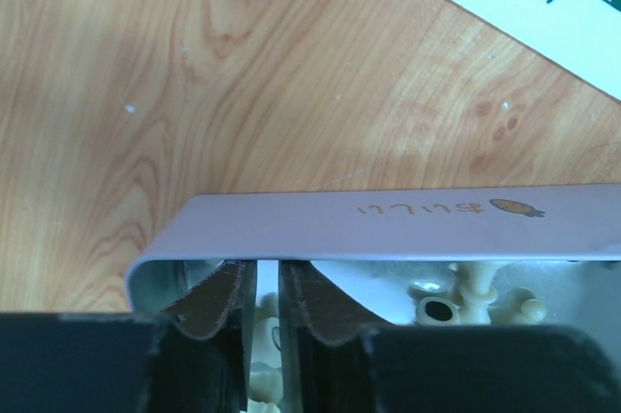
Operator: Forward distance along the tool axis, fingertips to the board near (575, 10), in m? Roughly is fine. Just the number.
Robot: 0.04
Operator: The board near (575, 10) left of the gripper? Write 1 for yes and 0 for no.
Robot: 0
